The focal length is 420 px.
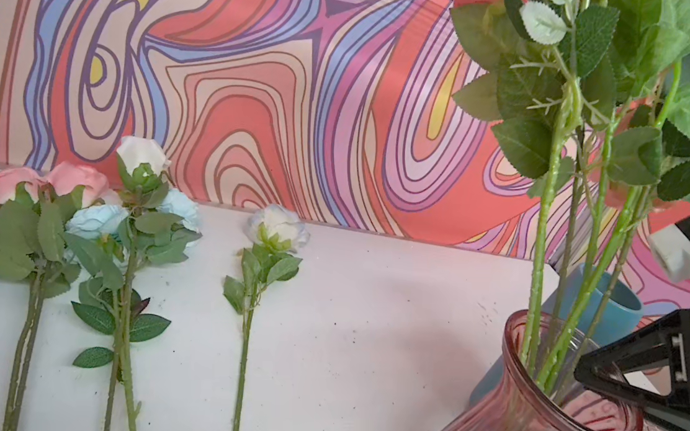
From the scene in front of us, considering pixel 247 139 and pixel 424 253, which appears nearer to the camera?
pixel 247 139

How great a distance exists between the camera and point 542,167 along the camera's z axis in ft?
0.871

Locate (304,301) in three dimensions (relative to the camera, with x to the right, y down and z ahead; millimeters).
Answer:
(-48, 105, 546)

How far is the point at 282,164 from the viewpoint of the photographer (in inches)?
26.99

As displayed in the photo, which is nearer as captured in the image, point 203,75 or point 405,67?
point 203,75

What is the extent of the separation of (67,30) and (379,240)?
495 millimetres

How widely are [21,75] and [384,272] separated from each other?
20.24 inches

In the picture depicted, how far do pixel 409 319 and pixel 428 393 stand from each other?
4.72 inches

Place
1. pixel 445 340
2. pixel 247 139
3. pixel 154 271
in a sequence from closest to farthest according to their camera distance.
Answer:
pixel 154 271, pixel 445 340, pixel 247 139

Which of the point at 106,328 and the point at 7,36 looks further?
the point at 7,36

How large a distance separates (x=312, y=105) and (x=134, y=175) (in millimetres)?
263

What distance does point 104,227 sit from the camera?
456 millimetres

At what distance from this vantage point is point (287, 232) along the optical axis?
58.0 cm

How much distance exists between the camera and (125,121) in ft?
1.962

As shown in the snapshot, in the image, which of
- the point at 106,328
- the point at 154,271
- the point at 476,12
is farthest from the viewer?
the point at 154,271

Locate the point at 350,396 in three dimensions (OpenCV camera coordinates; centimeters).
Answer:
(0.9, 18.4, 44.5)

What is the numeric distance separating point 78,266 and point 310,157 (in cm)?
34.5

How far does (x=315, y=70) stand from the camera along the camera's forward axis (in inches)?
24.64

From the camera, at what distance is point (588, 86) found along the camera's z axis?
234 mm

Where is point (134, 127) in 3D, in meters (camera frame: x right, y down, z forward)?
(-0.278, -0.110, 0.605)

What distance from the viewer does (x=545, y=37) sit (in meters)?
0.212

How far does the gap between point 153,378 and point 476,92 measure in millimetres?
365

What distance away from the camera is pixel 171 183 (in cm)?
65.7
